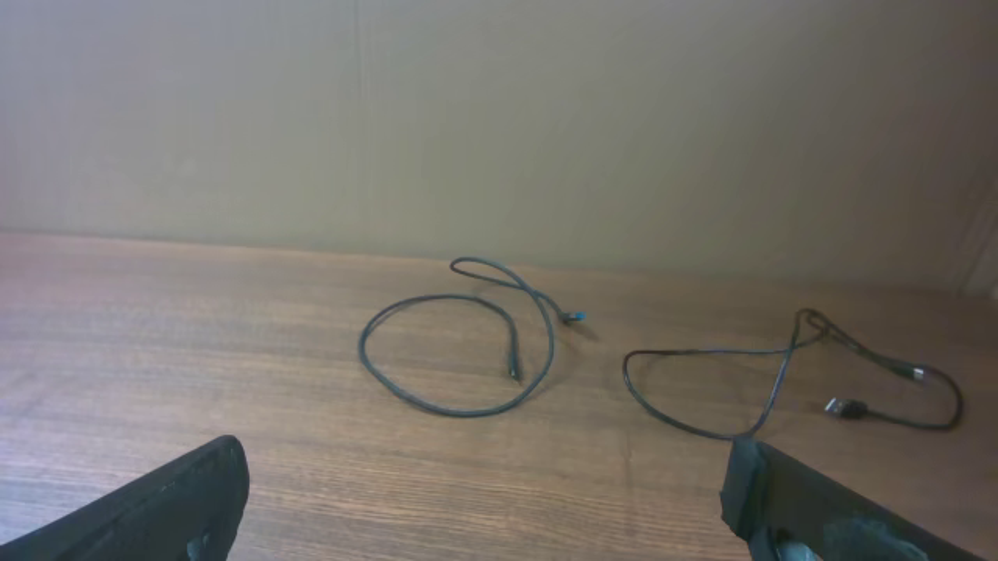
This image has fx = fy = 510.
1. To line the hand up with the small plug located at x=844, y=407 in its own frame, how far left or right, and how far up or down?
0.272 m right, then 0.183 m down.
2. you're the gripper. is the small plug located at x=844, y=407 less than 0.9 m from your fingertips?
Yes.
